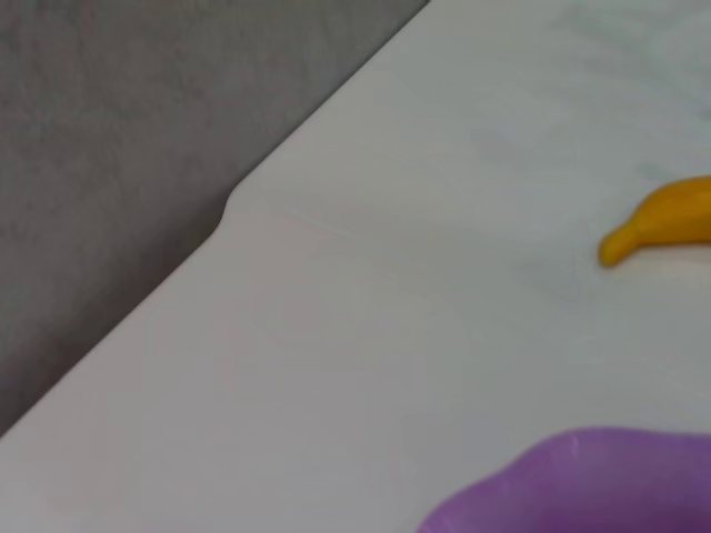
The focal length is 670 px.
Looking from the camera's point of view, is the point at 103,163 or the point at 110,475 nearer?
the point at 110,475

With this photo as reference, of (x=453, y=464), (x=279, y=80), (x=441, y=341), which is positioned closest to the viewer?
(x=453, y=464)

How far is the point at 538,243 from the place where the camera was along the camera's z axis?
0.464 m

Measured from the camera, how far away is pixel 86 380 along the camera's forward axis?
1.549ft

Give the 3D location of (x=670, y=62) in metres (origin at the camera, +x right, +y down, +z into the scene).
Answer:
(0.261, -0.168, 0.554)

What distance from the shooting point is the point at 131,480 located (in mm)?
411

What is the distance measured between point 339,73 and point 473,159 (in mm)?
176

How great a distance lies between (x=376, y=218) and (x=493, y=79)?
18.3 centimetres

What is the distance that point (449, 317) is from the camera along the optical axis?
1.443ft

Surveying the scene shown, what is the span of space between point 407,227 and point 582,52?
0.786 feet

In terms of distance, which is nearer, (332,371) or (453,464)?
(453,464)

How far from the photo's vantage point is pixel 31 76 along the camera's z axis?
0.433 meters

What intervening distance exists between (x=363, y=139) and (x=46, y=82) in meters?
0.252

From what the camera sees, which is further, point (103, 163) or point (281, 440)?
point (103, 163)

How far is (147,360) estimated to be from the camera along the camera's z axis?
0.473m

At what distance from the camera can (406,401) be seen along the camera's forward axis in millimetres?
406

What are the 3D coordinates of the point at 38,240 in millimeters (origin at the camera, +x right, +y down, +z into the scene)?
(-213, -20, 471)

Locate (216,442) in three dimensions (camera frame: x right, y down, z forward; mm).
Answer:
(-81, 106, 416)

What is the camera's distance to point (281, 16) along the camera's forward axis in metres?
0.565

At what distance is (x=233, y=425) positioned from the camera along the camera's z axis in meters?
0.421

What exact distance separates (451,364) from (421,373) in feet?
0.063

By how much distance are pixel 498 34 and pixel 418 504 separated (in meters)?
0.456

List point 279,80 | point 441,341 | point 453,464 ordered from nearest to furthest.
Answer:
point 453,464
point 441,341
point 279,80
